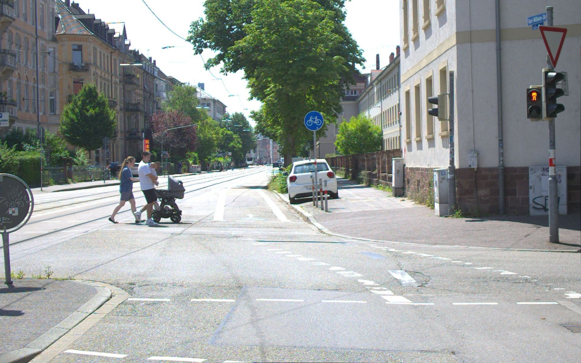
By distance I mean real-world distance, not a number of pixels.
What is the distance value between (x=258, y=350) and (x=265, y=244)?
34.2 ft

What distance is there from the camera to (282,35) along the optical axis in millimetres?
50807

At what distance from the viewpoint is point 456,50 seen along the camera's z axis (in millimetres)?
24376

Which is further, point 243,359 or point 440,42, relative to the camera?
point 440,42

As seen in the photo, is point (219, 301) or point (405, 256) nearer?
point (219, 301)

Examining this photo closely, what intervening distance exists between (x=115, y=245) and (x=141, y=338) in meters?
9.50

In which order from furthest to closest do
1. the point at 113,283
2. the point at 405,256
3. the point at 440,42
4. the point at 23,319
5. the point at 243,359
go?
the point at 440,42, the point at 405,256, the point at 113,283, the point at 23,319, the point at 243,359

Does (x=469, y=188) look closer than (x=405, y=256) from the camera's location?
No

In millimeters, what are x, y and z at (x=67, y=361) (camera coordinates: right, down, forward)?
(-1701, 1402, 7982)

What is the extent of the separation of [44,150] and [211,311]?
5813 cm

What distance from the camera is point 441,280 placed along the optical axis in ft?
43.2

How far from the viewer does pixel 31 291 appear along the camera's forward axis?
454 inches

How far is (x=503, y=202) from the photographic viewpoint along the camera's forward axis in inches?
903

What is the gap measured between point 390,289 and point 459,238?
8.16 meters

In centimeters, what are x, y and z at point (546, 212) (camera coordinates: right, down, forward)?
(556, 75, 2236)

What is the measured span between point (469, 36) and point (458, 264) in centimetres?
929

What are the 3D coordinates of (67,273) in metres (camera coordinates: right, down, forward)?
(-2.93, 1.25, 13.72)

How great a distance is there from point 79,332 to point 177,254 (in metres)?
7.53

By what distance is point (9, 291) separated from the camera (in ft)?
37.8

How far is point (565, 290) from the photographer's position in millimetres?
12204

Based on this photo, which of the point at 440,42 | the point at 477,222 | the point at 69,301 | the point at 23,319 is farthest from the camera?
the point at 440,42

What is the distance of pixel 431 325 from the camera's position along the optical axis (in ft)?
32.1

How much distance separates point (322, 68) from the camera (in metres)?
50.4
